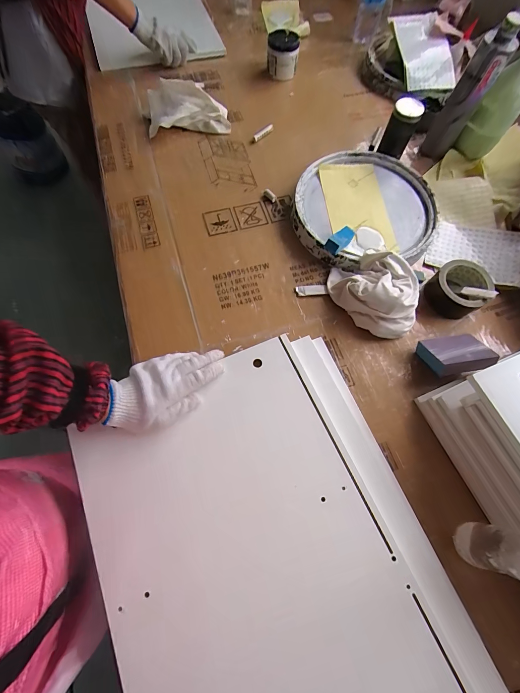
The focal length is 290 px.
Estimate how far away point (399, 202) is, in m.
0.599
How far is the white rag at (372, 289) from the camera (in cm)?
53.6
